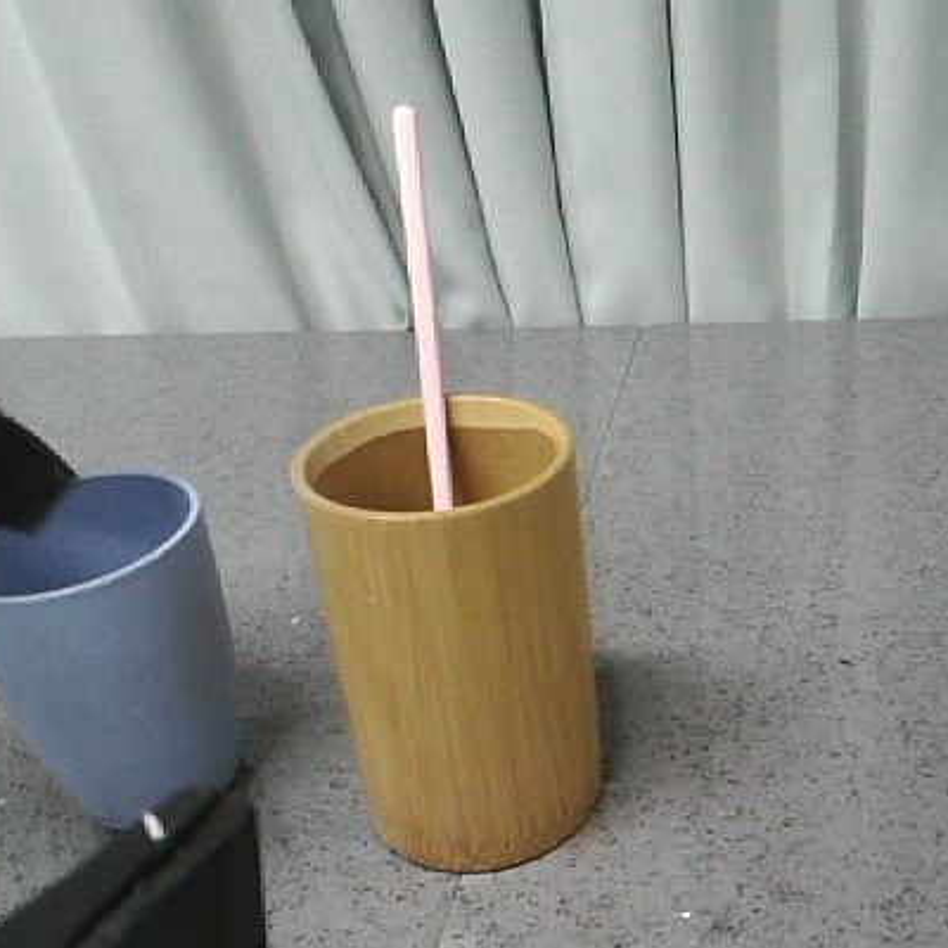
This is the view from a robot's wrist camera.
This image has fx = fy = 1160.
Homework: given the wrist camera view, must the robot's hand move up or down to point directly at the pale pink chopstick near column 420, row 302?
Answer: up
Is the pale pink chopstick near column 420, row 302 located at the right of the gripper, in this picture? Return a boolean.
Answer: false
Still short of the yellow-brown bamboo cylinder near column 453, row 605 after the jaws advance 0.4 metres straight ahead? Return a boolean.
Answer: false
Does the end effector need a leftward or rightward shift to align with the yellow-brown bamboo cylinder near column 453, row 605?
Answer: left
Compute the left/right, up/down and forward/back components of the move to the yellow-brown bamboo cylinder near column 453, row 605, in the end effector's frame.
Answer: 0.046 metres to the left; 0.057 metres down; 0.193 metres forward
